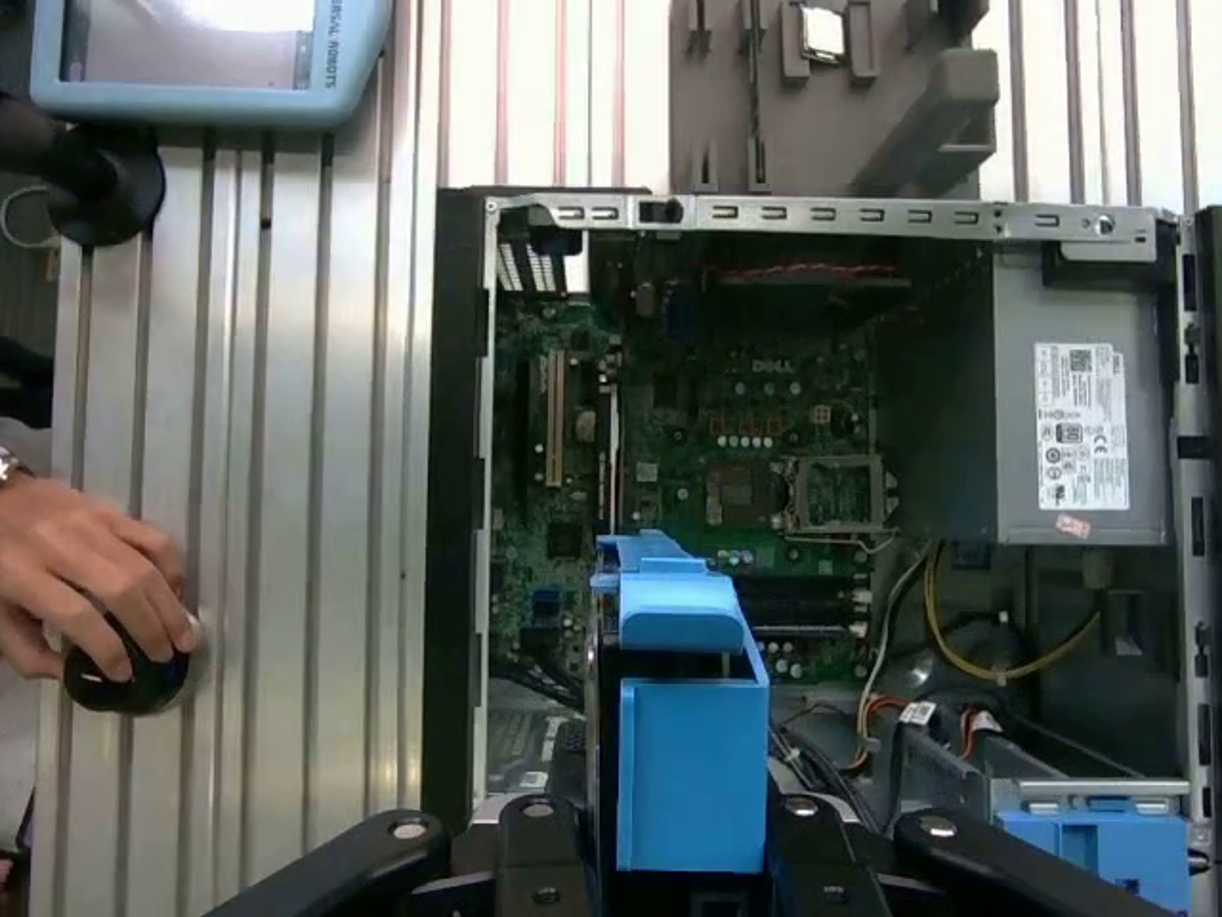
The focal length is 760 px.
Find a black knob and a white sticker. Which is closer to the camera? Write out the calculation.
Black knob: pixel (155, 686), depth ≈ 45.7 cm
White sticker: pixel (1079, 377), depth ≈ 35.0 cm
Compare the depths: 35.0 < 45.7
Closer: white sticker
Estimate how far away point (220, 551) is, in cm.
49.9
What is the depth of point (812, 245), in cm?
34.6
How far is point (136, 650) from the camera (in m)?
0.446
